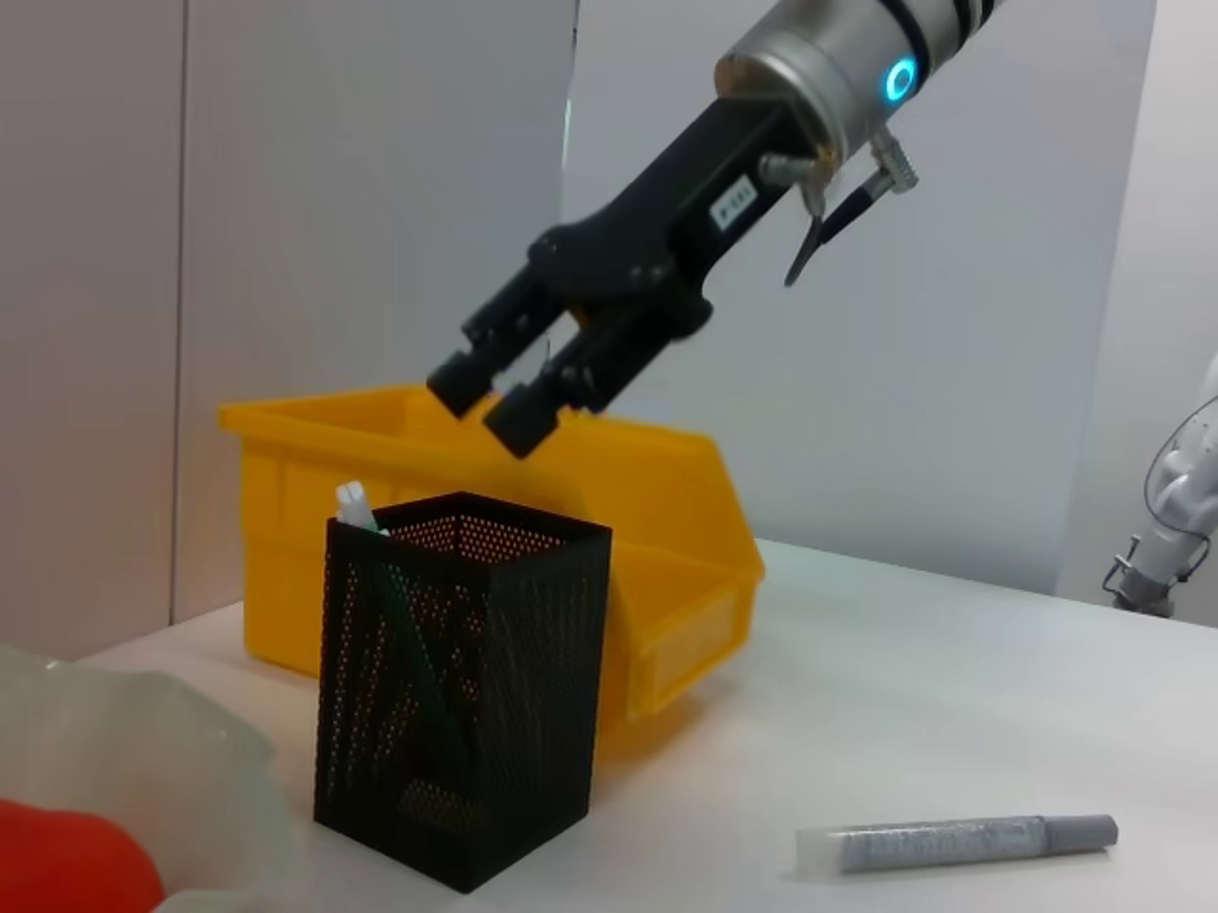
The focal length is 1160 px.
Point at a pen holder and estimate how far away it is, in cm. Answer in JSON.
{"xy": [463, 632], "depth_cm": 35.9}
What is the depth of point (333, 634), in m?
0.388
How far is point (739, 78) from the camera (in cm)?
38.0
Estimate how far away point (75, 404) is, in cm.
50.1
